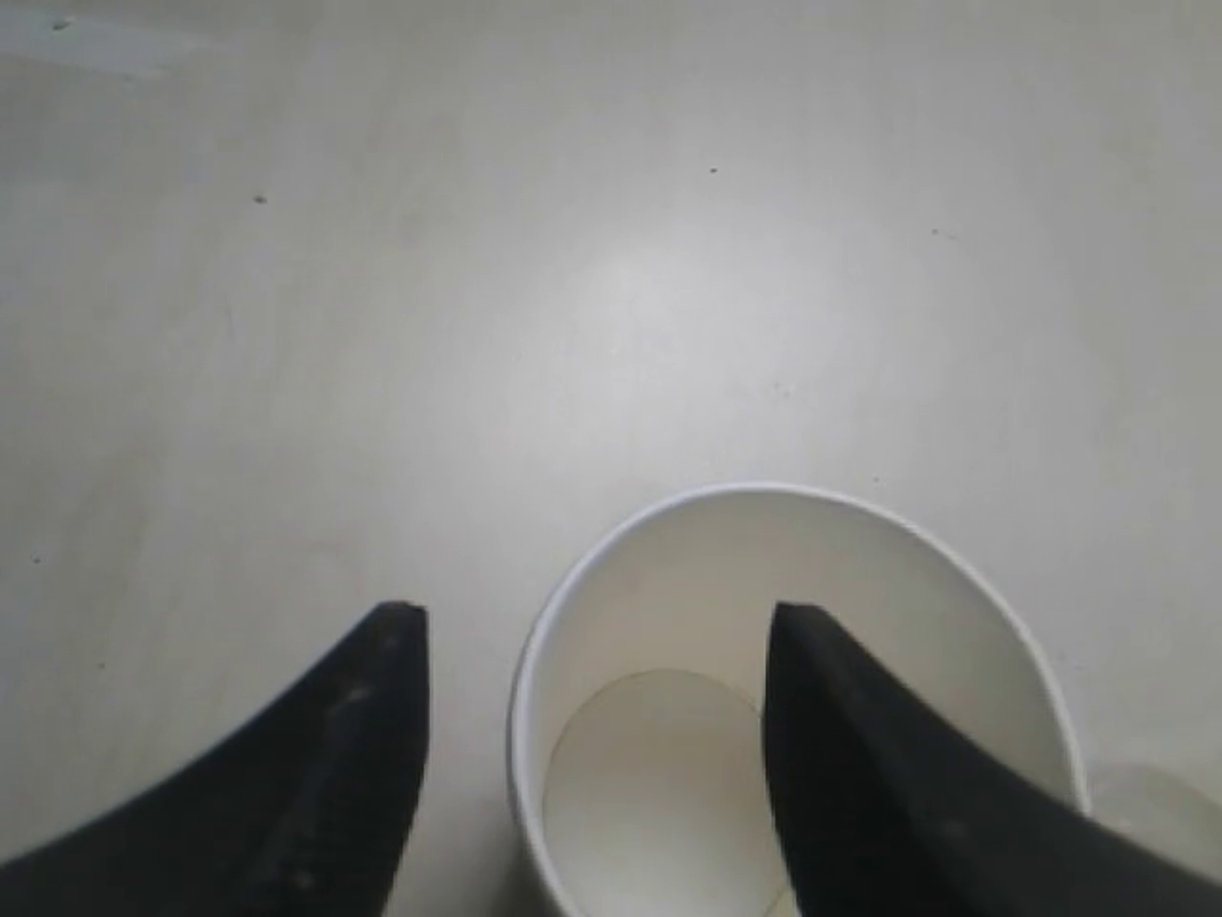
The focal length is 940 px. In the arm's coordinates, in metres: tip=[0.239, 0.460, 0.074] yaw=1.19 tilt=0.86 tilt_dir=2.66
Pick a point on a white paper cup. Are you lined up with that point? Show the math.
White paper cup: at (669, 765)
Spot straight below the gripper: (548, 767)
Gap right in the picture ≈ 0.025 m
Gap up in the picture ≈ 0.001 m
Picture right, in the arm's axes = (cos(yaw), sin(yaw)) = (cos(1.19), sin(1.19)) = (0.372, 0.928)
Picture up, in the arm's axes = (-sin(yaw), cos(yaw)) = (-0.928, 0.372)
Move = gap right × picture right + gap up × picture up = 0.025 × (0.372, 0.928) + 0.001 × (-0.928, 0.372) = (0.008, 0.024) m
Target = tip + move = (0.239, 0.460) + (0.008, 0.024) = (0.247, 0.484) m
Length of the move = √(0.008² + 0.024²) = 0.025 m
Lined up (within 0.02 m)? 0.025 ≥ 0.02, so no
